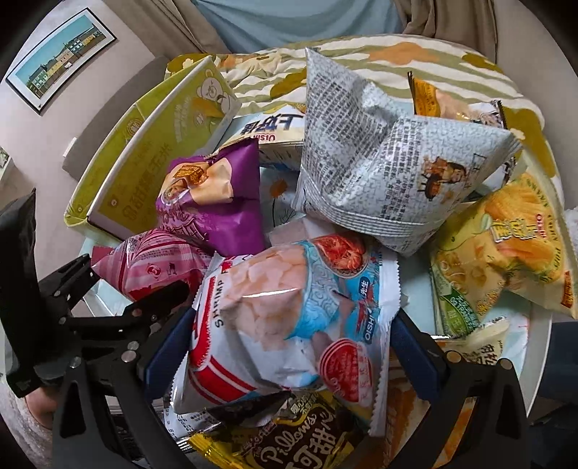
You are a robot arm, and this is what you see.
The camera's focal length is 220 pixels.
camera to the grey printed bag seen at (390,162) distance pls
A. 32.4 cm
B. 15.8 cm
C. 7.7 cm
C.
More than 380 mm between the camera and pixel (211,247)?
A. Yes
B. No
B.
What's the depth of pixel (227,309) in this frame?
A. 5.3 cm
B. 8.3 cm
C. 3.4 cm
B.
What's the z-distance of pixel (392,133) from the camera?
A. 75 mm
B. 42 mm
A.
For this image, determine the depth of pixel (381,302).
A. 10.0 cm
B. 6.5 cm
A.
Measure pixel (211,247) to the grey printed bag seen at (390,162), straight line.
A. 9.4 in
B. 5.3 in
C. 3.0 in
B.
